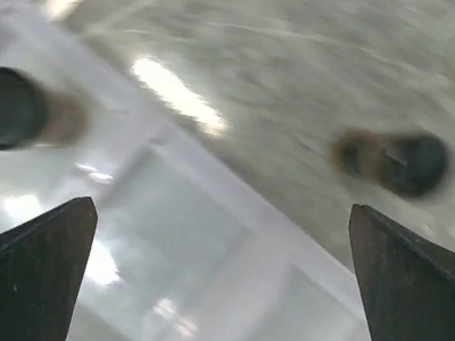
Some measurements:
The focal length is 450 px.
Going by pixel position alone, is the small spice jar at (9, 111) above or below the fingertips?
In the 2D image, the small spice jar at (9, 111) is above the fingertips.

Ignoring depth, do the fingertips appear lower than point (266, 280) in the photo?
No.

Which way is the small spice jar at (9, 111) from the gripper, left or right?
Compared with the jaws, the small spice jar at (9, 111) is off to the left.

